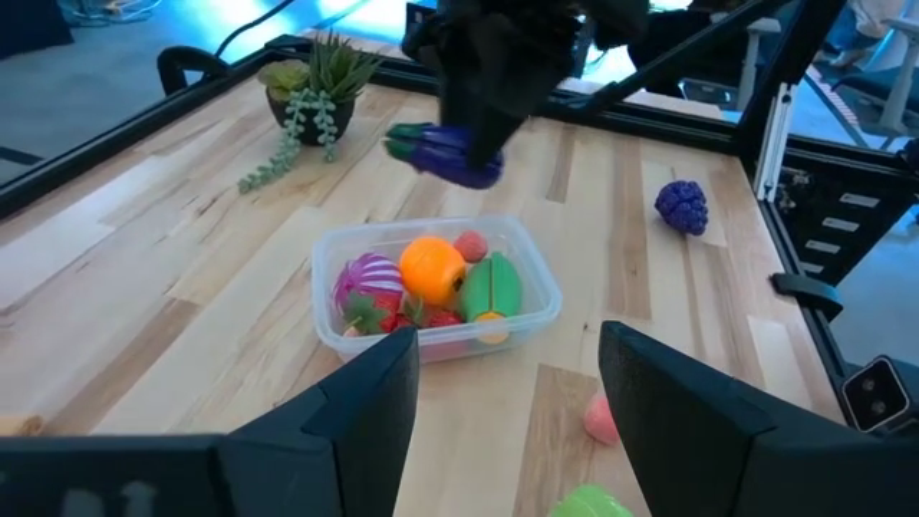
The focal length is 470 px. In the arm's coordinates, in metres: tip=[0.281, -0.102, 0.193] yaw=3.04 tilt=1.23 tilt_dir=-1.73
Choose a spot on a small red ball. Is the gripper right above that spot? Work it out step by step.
Small red ball: at (470, 244)
Where the gripper would land: below the image
Error right in the image ~ 0.018 m
Error up in the image ~ 0.237 m
Image right, in the arm's axes = (cos(yaw), sin(yaw)) = (cos(3.04), sin(3.04)) = (-0.995, 0.101)
Image up, in the arm's axes = (-sin(yaw), cos(yaw)) = (-0.101, -0.995)
Move = error right * image right + error up * image up = 0.018 * (-0.995, 0.101) + 0.237 * (-0.101, -0.995) = (-0.042, -0.234) m
Goal = tip + move = (0.281, -0.102) + (-0.042, -0.234) = (0.239, -0.336) m
Length of the move = sqrt((-0.042)**2 + (-0.234)**2) = 0.238 m
Lined up (within 0.02 m)? 0.238 >= 0.02, so no
